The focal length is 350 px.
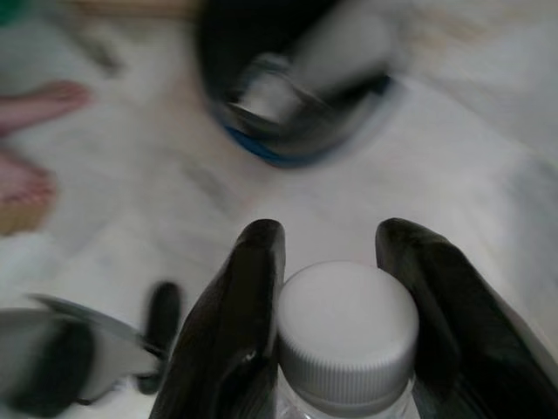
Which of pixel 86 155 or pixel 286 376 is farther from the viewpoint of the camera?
pixel 86 155

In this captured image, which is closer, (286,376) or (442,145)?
(286,376)

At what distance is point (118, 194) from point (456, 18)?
2.716 feet

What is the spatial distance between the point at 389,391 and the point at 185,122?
768mm

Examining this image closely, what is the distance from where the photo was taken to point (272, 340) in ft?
0.19

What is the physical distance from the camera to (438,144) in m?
0.71

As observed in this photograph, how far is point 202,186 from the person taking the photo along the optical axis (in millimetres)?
731

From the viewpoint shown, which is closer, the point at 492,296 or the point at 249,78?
the point at 492,296

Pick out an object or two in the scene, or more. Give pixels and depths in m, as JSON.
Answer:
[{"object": "bin", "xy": [292, 97], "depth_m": 0.652}, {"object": "white cap", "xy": [346, 333], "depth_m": 0.064}]

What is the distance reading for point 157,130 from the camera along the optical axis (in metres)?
0.77

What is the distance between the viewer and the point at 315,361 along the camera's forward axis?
0.06m

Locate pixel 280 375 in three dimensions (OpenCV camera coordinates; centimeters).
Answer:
(0.0, 3.3, 6.8)

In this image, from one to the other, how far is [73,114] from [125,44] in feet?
0.66

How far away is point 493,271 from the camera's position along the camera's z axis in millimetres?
636

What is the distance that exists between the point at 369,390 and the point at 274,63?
66.9 cm

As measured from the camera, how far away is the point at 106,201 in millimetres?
745

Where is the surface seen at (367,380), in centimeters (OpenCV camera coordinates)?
(1.5, 3.0, 6.1)

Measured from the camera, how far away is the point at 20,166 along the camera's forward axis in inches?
29.55
